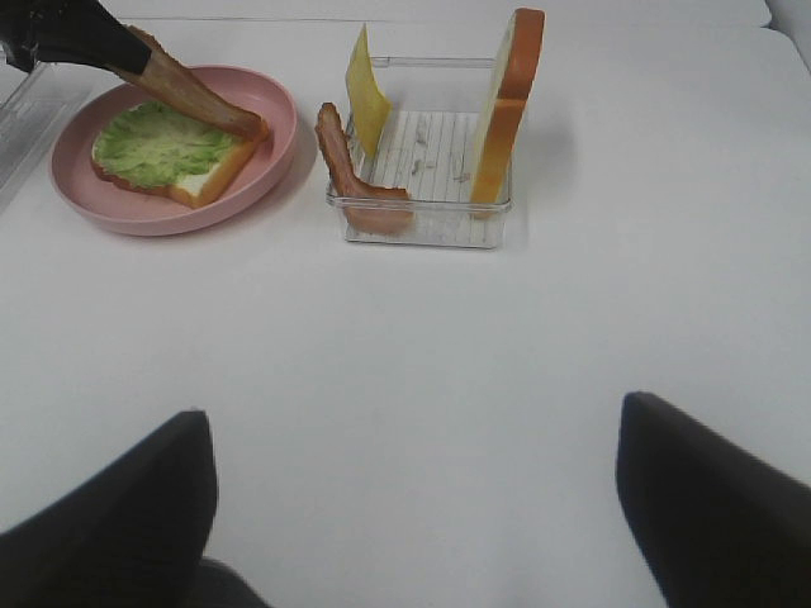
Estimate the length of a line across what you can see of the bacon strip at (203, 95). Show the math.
Real size ≈ 11.6 cm
Opposite edges: (147, 63), (268, 132)
Apparent size = √((268 − 147)² + (132 − 63)²) = 139 px
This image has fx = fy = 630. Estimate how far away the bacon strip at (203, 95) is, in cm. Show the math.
Depth = focal length × real size / apparent size = 630 × 11.6 / 139 = 52.6 cm
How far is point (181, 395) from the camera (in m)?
0.409
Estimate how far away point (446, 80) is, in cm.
57.0
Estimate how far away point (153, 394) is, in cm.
41.0
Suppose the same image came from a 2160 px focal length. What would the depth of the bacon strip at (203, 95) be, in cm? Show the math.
Depth = focal length × real size / apparent size = 2160 × 11.6 / 139 = 180.3 cm
